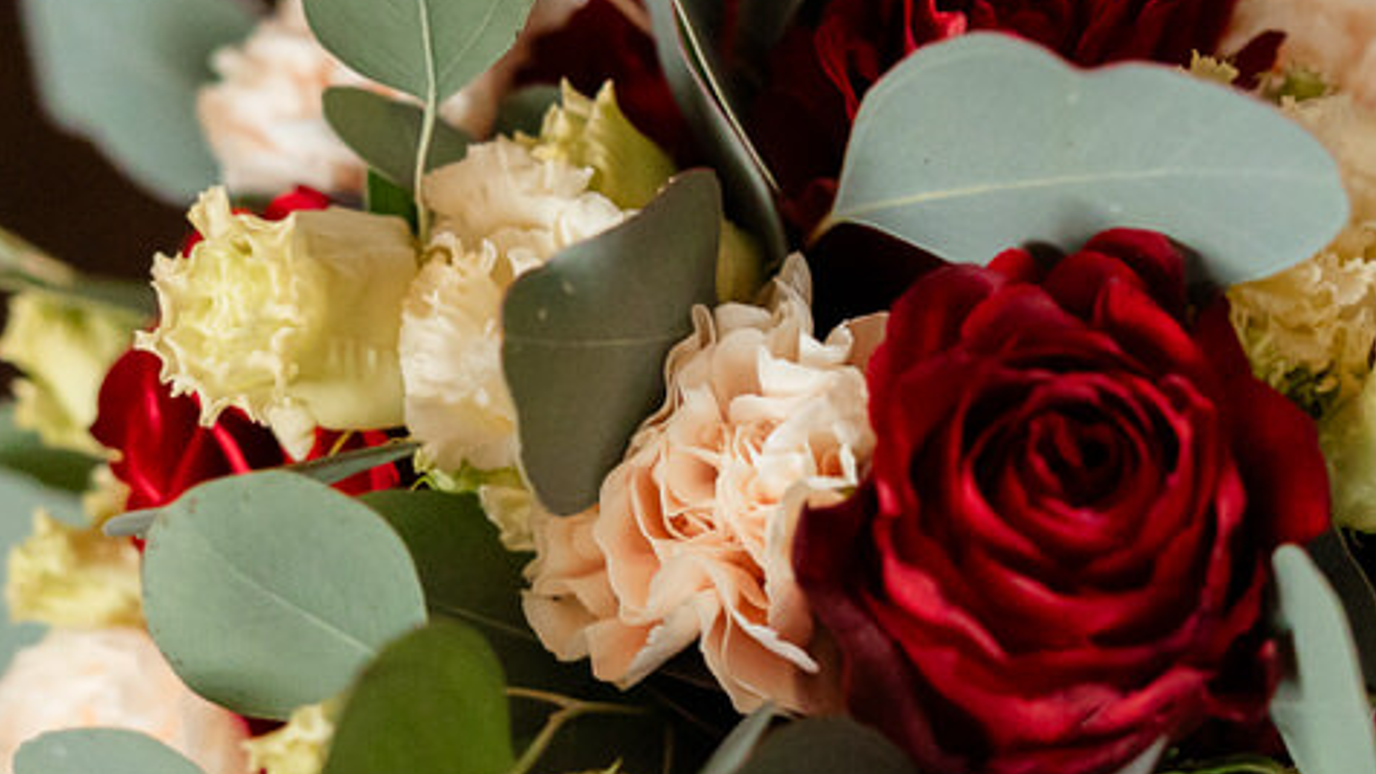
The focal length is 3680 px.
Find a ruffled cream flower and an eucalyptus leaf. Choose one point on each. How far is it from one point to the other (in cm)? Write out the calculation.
Ruffled cream flower: pixel (716, 505), depth ≈ 46.6 cm
Eucalyptus leaf: pixel (1081, 160), depth ≈ 46.9 cm
Offset across the image ≈ 6.4 cm
Depth offset = 46.9 - 46.6 = 0.3 cm
Straight-line distance = √(offset across the image² + depth offset²) = √(6.4² + 0.3²) = 6.4 cm
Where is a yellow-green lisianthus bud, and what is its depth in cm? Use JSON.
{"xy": [288, 317], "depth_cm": 48.6}
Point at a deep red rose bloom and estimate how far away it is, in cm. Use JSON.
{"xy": [1064, 517], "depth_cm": 45.0}
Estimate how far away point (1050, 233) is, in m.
0.478
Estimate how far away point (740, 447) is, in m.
0.468
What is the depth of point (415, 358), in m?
0.488
